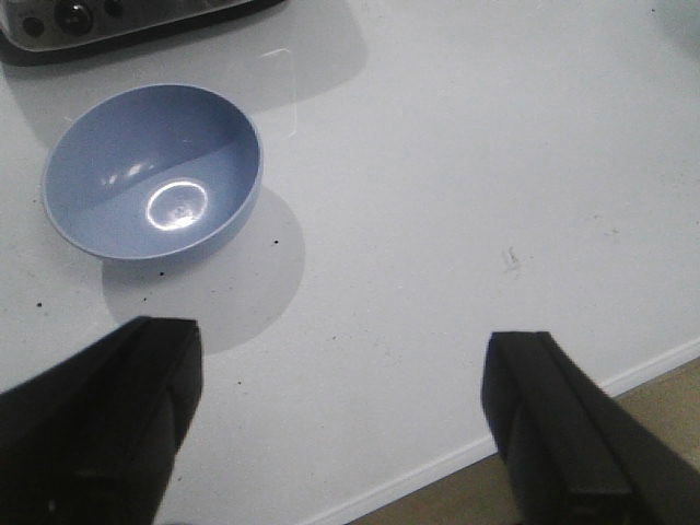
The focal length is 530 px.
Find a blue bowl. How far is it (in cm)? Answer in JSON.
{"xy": [154, 172], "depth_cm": 39.3}
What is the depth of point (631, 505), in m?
0.069
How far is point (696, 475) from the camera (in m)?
0.070
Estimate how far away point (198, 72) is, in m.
0.452
